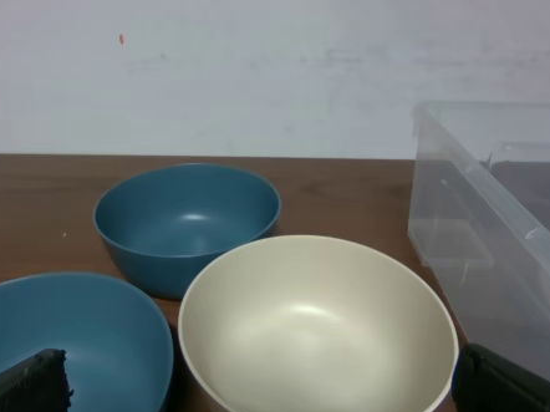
Does the TCP fall short of the container at (528, 223) after 15 cm along its heading? Answer: No.
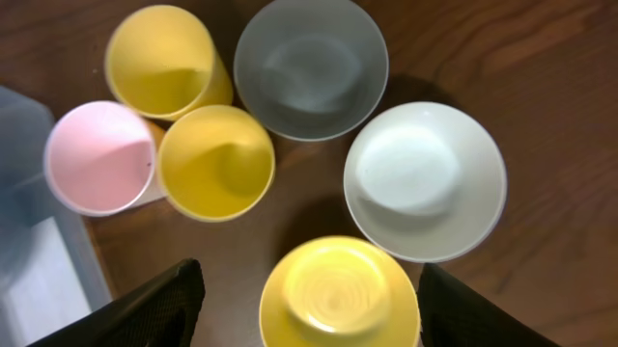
Does the TCP fall short of the yellow bowl at (340, 303) after 6.5 cm along its heading? Answer: Yes.
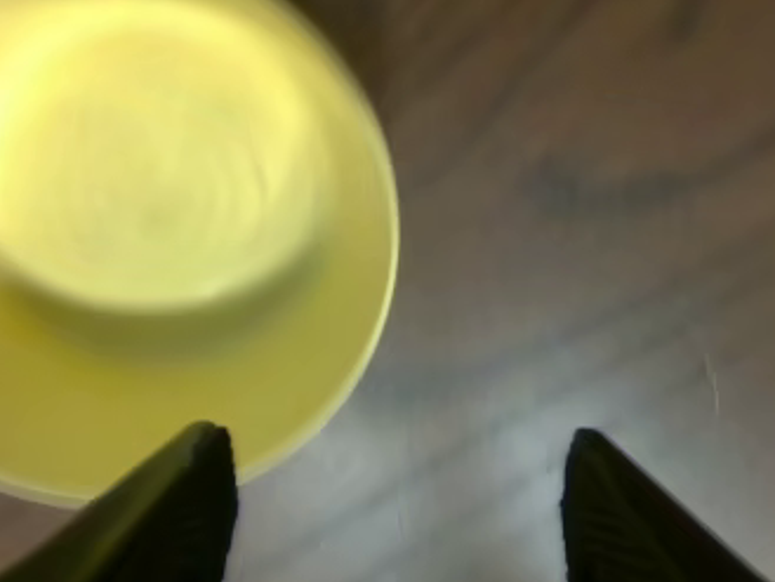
Does the TCP fall short of the yellow bowl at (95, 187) after 6 cm along its heading? Answer: Yes.
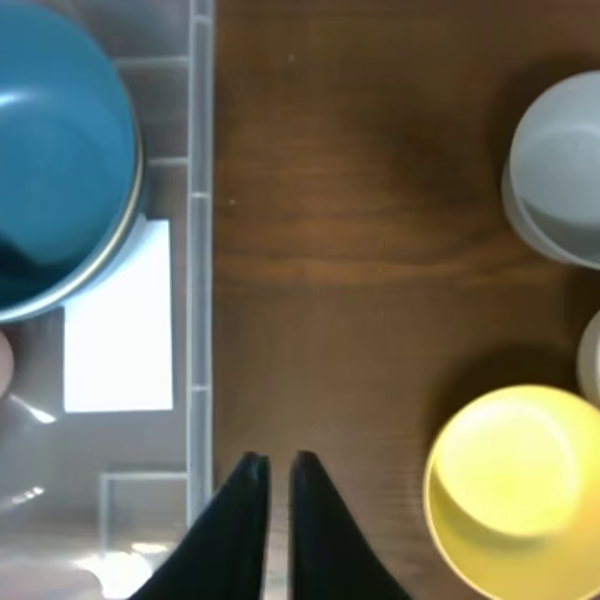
Does the TCP fall short of the yellow bowl at (532, 482) after 30 cm along its heading? Answer: No.
